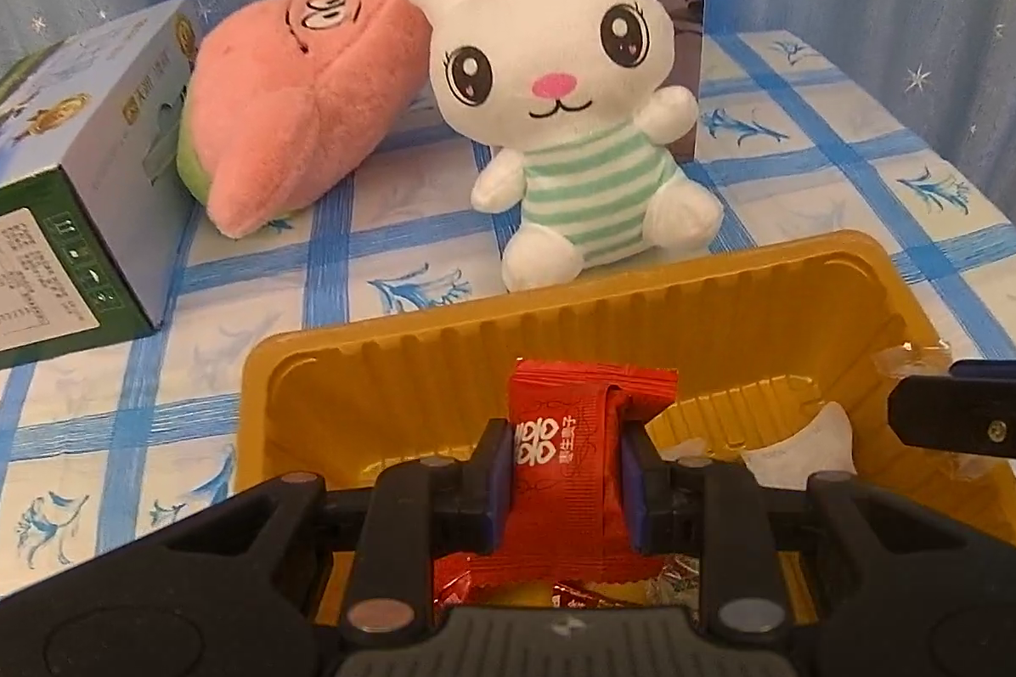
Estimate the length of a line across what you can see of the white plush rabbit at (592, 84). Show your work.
Actual size ≈ 11.7 cm
Opposite edges: (447, 123), (674, 63)
Size in pixels = √((674 - 447)² + (123 - 63)²) = 235 px
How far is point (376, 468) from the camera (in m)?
0.265
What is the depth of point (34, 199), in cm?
24.4
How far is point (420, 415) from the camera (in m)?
0.259
